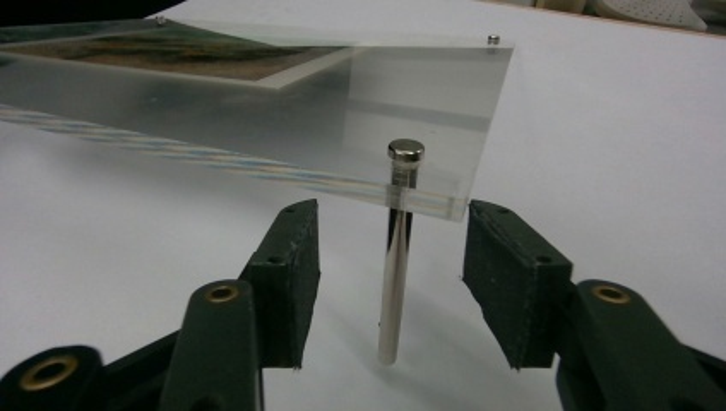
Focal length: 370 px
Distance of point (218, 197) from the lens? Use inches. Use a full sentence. In this image, the depth of point (218, 197) is roughly 7.4 in.
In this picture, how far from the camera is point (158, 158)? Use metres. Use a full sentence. From the viewpoint of this photo, point (158, 158) is 0.216 m away.
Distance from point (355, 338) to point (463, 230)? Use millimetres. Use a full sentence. distance from point (463, 230) to point (355, 338) is roughly 64 mm
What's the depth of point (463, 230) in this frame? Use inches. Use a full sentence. The camera sees point (463, 230) at a depth of 6.2 in.
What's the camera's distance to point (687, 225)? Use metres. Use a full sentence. Point (687, 225) appears at a camera distance of 0.150 m.
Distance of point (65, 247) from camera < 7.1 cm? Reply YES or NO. NO
